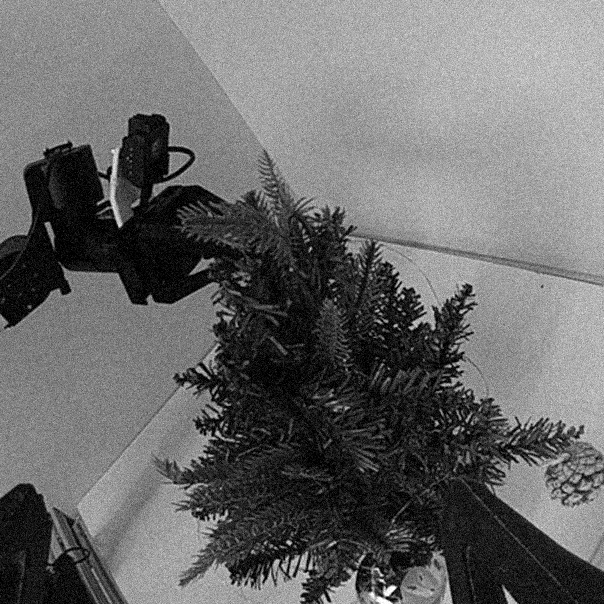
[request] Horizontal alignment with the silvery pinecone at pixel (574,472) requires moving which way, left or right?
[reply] right
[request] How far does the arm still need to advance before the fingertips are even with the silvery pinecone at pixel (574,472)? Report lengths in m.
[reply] 0.082
